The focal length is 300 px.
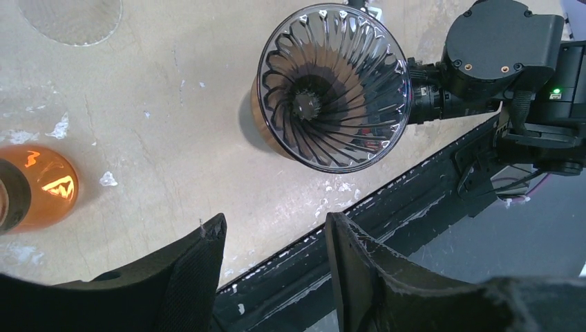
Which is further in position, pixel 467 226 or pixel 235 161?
pixel 467 226

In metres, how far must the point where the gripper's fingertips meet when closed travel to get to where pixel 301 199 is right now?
0.252

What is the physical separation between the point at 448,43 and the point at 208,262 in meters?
0.209

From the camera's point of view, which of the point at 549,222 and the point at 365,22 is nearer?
the point at 365,22

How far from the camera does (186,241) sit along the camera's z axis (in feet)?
0.346

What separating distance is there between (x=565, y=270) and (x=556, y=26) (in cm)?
55.6

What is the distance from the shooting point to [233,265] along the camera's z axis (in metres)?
0.378

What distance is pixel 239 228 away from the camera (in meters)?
0.377

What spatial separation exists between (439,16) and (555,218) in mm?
418

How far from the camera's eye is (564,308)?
0.031 meters

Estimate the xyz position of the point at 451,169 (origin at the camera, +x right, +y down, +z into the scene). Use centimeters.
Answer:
(24.2, 0.1, 46.5)

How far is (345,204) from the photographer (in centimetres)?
41.9

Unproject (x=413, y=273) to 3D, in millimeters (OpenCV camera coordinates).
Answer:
(30, 27, 76)

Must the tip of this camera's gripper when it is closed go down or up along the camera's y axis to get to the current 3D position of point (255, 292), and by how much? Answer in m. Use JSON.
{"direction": "down", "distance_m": 0.136}

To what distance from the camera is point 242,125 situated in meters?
0.372

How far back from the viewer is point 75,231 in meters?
0.325

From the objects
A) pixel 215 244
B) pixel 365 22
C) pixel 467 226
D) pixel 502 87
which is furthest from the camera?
pixel 467 226

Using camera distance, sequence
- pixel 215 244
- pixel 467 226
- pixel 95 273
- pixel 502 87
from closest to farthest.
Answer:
pixel 215 244
pixel 502 87
pixel 95 273
pixel 467 226

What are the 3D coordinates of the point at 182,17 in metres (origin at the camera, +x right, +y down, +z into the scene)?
(-0.134, -0.177, 0.345)

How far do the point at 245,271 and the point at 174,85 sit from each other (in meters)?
0.245

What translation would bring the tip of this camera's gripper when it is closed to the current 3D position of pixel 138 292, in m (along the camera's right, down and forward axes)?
(-0.026, 0.001, -0.086)

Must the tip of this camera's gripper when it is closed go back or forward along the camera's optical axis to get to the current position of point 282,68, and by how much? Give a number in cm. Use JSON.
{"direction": "forward", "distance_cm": 5.6}

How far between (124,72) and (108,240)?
19.0 centimetres

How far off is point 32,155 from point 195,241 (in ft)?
0.941

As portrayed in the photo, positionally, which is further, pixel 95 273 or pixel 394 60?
pixel 95 273

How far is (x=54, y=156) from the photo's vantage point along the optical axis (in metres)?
0.308

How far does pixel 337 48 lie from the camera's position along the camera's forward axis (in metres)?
0.210
